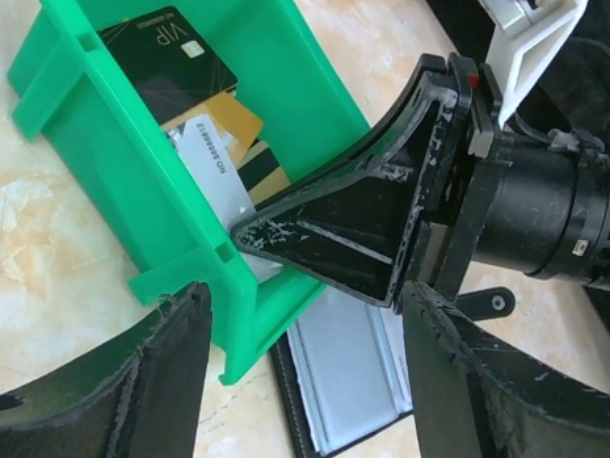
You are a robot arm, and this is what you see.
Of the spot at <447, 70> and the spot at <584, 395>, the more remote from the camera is the spot at <447, 70>.
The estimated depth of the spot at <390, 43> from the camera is 46.5 centimeters.
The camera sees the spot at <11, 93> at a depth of 25.4 centimeters.
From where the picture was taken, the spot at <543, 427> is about 6.2 centimeters away.
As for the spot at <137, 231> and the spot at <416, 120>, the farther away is the spot at <137, 231>.
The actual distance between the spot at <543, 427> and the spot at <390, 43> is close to 44.1 centimeters.
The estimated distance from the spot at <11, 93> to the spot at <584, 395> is 26.0 centimeters.
